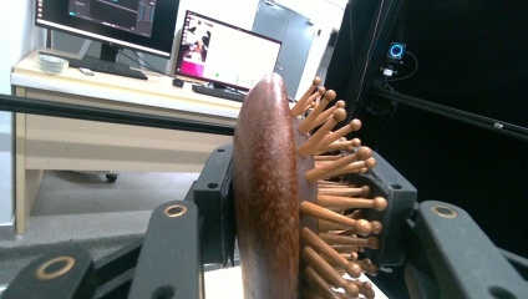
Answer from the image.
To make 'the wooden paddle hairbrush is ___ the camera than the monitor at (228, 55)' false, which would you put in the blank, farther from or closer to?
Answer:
Farther from.
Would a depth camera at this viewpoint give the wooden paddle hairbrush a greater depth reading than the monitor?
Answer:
No.
